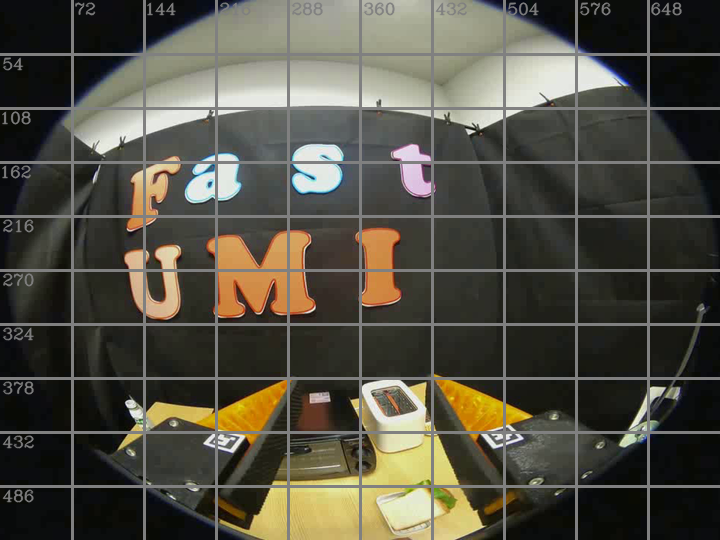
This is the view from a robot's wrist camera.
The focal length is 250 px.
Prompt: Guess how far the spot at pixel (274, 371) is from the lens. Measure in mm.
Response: 749 millimeters

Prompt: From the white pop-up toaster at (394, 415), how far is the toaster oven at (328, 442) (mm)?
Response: 180 millimeters

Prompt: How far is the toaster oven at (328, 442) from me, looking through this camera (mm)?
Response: 312 millimeters

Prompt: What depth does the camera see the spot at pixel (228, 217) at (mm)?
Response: 740 millimeters

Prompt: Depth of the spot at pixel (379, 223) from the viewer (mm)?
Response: 855 millimeters

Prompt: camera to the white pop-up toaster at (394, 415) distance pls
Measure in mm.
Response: 437 millimeters

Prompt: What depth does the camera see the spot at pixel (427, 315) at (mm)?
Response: 878 millimeters

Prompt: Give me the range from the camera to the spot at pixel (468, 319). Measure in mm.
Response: 904 millimeters

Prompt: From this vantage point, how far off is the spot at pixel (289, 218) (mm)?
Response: 786 millimeters

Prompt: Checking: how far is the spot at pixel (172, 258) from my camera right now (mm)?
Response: 688 millimeters

